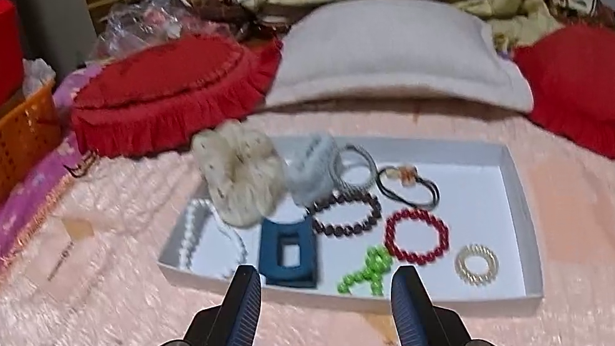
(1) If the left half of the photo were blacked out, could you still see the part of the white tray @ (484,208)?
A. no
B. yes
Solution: B
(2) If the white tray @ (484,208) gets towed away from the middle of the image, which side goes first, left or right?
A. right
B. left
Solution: A
